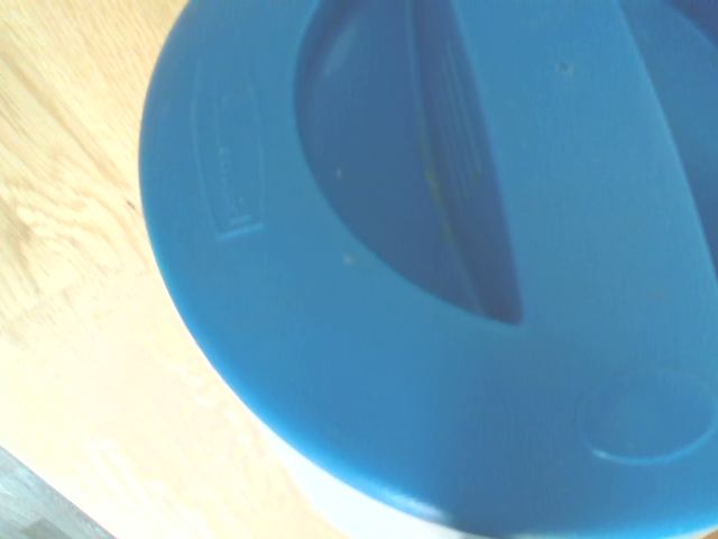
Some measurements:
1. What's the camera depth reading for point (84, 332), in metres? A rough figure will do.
~0.36 m
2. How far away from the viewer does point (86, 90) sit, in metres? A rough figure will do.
~0.30 m
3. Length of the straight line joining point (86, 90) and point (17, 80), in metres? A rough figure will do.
~0.03 m
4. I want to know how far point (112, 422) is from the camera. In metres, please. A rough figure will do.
~0.40 m
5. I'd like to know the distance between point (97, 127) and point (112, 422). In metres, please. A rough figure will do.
~0.18 m
